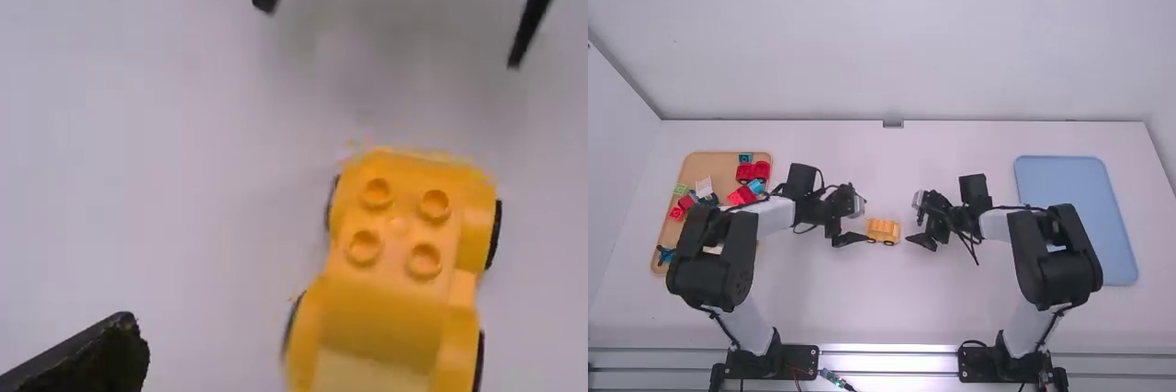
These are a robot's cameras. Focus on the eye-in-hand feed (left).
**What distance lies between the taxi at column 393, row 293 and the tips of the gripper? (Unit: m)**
0.03 m.

